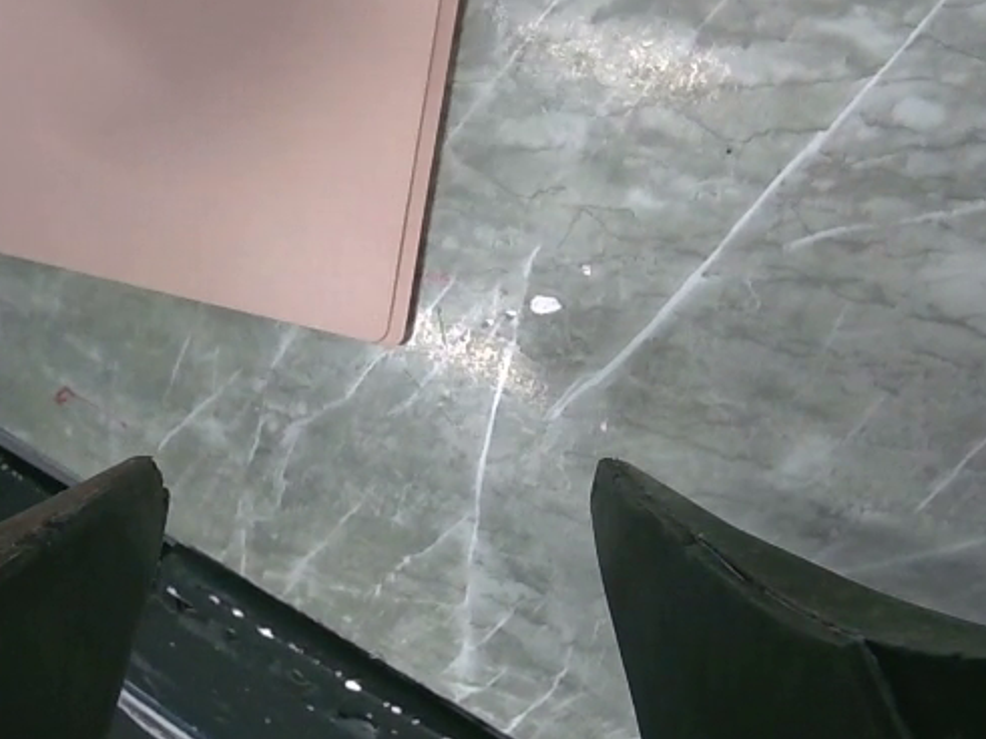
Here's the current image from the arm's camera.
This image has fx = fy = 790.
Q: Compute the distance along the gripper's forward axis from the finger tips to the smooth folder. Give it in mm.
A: 167mm
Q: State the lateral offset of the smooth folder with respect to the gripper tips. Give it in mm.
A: left by 73mm
